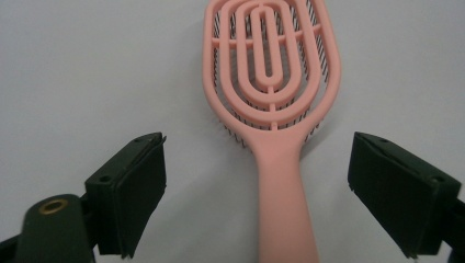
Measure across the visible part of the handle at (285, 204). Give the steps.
Actual size ≈ 2.1 cm
Opposite edges: (259, 205), (306, 204)
Size in the image = √((306 - 259)² + (205 - 204)²) = 47 px
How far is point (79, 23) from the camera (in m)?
0.194
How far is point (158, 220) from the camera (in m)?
0.127
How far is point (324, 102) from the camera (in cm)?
12.4
